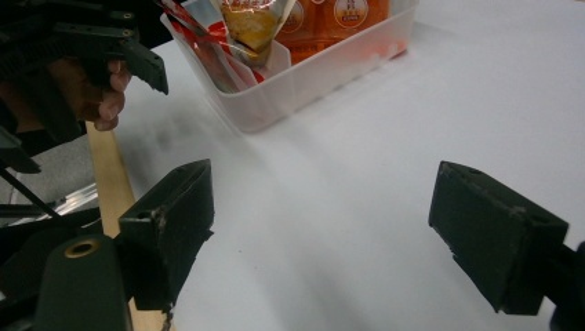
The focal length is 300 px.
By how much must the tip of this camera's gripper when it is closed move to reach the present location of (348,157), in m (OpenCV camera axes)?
(0.037, -0.012, 0.131)

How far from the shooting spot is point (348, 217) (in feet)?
0.678

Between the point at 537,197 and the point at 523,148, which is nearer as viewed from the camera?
the point at 537,197

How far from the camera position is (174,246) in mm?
70

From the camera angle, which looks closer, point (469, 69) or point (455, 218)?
point (455, 218)

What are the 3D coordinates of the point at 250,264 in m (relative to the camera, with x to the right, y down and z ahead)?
(-0.027, 0.065, 0.197)

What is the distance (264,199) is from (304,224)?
0.040 metres

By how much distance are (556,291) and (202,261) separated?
19.0 centimetres

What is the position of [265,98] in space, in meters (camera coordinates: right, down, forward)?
(-0.023, -0.058, 0.261)

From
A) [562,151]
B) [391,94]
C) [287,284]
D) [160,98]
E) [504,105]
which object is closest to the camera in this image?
[287,284]

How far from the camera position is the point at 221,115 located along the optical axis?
1.053ft

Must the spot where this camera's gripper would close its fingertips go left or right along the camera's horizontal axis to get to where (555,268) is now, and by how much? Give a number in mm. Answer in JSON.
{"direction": "right", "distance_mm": 44}

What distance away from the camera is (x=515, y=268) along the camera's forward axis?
0.062 m

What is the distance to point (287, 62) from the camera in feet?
0.887

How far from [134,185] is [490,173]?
29.0 cm

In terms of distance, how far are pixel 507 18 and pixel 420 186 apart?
26.9cm

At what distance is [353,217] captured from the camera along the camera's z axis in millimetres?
206

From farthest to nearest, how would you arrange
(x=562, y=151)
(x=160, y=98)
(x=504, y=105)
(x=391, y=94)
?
(x=160, y=98)
(x=391, y=94)
(x=504, y=105)
(x=562, y=151)

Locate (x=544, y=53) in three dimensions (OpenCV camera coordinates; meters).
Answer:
(0.240, -0.106, 0.283)

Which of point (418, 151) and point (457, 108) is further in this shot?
point (457, 108)

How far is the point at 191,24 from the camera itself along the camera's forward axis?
24.4cm

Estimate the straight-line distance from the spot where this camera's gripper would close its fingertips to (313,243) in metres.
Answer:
0.097

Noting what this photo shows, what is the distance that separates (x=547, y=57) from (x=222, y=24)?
12.24 inches

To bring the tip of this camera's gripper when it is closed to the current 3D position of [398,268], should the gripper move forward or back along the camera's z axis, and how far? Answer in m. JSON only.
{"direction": "forward", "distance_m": 0.064}

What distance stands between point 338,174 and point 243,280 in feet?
0.341

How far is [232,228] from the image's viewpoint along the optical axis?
0.219 meters

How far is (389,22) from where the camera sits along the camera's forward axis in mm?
283
